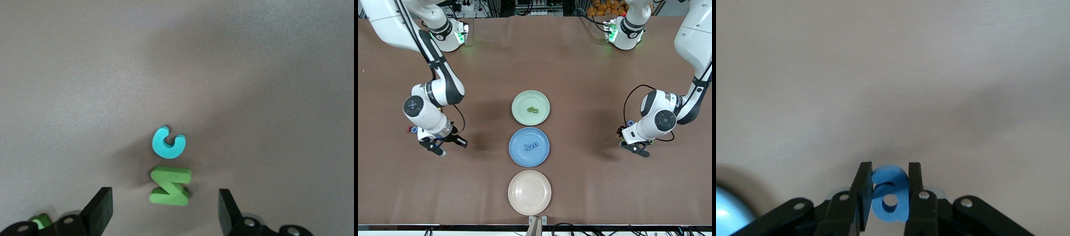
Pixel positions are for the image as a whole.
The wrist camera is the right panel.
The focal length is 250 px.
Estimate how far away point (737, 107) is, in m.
0.276
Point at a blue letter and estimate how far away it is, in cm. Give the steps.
Pixel: (890, 191)
Edge pixels: (890, 166), (890, 222)
Size in the image = 222 - 166 = 56 px
True size ~ 3.3 cm
Depth = focal length * true size / size in the image = 250 * 3.3 / 56 = 14.7 cm
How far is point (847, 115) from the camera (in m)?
0.255
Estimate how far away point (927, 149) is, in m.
0.243
